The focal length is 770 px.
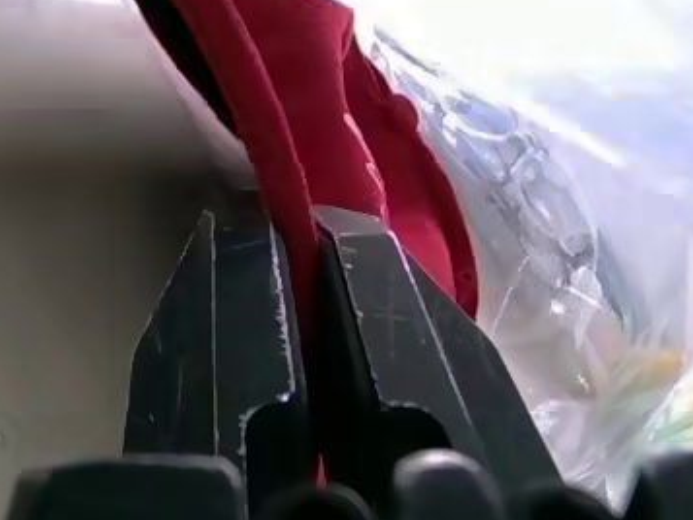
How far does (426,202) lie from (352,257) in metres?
0.094

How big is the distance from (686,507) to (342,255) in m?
0.037

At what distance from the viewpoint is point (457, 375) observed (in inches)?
2.79

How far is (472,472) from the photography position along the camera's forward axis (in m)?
0.066

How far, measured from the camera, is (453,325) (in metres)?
0.077

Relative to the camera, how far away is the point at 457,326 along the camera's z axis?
0.077 metres

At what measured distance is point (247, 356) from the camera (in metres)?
0.067

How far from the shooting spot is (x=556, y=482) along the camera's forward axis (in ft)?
0.234

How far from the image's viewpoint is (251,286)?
0.246 ft

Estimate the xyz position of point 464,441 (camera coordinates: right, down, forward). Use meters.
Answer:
(0.010, 0.015, 0.067)

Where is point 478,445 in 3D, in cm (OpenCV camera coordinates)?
(1.1, 1.5, 6.7)

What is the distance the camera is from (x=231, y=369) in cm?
6.6

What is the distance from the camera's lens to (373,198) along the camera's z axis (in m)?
0.125

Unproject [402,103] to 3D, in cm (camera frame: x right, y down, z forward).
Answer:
(1.2, -3.5, 17.3)
